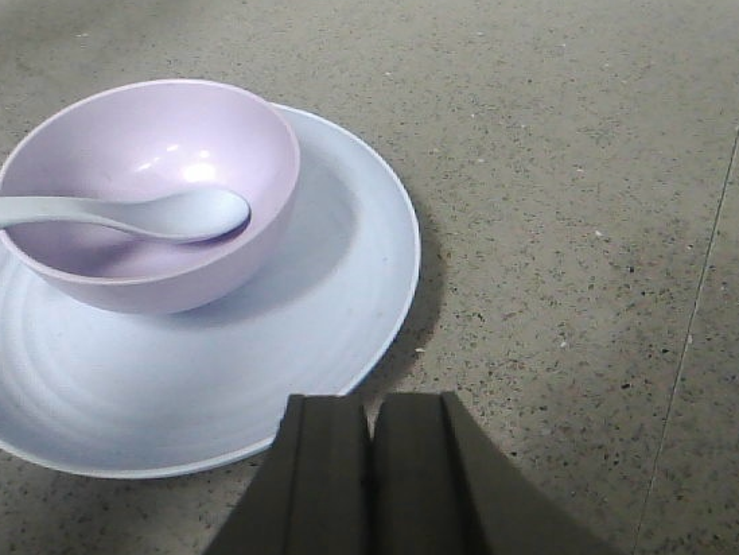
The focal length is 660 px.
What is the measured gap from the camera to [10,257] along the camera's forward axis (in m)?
0.325

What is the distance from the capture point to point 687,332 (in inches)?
12.54

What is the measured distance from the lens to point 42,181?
0.318 m

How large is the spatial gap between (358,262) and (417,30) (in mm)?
235

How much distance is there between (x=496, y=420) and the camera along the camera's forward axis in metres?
0.288

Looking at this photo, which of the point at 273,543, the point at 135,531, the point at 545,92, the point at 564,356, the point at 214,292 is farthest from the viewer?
the point at 545,92

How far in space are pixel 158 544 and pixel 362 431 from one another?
0.194 metres

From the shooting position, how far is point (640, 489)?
270 mm

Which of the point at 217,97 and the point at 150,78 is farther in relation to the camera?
the point at 150,78

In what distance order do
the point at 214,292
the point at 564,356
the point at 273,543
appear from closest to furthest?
the point at 273,543, the point at 214,292, the point at 564,356

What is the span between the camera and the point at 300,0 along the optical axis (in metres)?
0.512

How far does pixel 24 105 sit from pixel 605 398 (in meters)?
0.385

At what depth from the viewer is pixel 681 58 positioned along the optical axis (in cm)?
46.4

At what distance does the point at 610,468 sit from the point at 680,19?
0.374 meters

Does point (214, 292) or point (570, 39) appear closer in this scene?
point (214, 292)

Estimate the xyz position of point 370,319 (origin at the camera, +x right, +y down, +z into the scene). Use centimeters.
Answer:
(0.1, 1.9, 30.0)

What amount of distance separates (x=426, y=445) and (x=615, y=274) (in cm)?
27.1

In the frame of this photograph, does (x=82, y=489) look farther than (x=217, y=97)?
No

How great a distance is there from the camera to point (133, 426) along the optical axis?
27.6 centimetres

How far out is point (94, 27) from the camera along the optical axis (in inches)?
19.13

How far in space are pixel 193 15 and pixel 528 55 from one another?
0.248 meters

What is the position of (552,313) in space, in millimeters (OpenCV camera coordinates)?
(89, 17, 324)

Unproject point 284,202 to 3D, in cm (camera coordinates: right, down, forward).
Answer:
(-3.6, -3.2, 28.4)
